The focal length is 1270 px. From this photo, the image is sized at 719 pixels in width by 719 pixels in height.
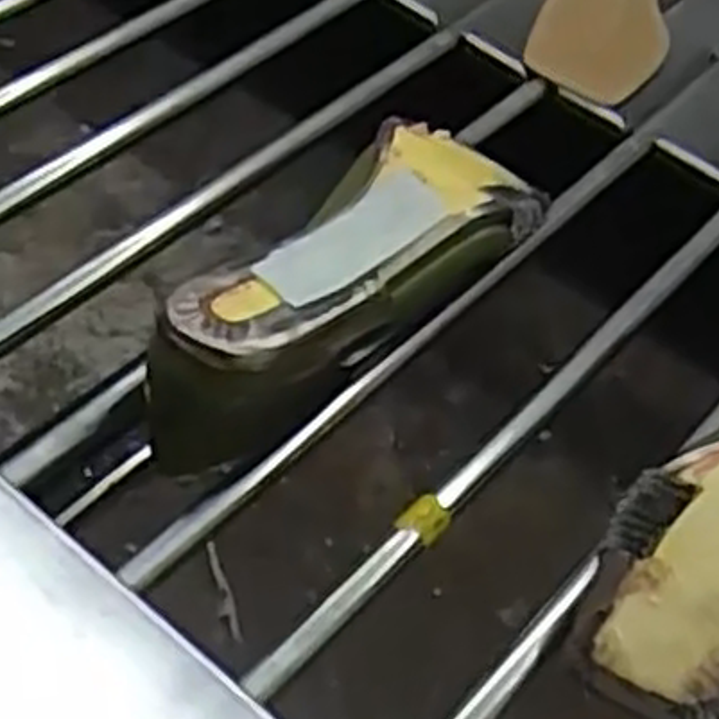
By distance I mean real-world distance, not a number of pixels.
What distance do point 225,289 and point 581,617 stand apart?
18.2 centimetres

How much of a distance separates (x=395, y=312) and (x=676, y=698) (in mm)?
186

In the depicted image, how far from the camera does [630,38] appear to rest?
2.439ft

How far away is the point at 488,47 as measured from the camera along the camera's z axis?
0.725 metres

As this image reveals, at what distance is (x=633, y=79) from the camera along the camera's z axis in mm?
723

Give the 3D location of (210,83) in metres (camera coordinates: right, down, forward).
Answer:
(-0.080, -0.148, 0.671)

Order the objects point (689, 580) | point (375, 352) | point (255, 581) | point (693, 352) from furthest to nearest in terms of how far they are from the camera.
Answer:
point (693, 352) > point (255, 581) > point (375, 352) > point (689, 580)

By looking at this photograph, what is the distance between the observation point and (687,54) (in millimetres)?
733

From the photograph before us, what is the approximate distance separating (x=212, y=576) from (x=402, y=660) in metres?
0.117

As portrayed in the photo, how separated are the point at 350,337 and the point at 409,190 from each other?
0.069m

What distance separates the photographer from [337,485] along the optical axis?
0.738 meters

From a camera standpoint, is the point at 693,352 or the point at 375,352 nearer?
the point at 375,352

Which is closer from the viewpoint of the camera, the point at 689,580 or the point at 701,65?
the point at 689,580

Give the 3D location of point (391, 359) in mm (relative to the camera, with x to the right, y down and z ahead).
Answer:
(14, 0, 563)

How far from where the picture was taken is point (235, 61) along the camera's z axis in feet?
2.245

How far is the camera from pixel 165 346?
486 millimetres

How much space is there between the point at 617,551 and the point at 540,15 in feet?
1.235

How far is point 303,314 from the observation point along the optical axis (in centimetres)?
49.8

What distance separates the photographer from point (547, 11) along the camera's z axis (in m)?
0.739

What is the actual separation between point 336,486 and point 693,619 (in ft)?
1.002

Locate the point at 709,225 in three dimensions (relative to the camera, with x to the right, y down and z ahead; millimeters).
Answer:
(176, -68, 645)

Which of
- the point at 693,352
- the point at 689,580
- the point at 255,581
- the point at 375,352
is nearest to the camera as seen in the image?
the point at 689,580

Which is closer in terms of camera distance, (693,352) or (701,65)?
(701,65)
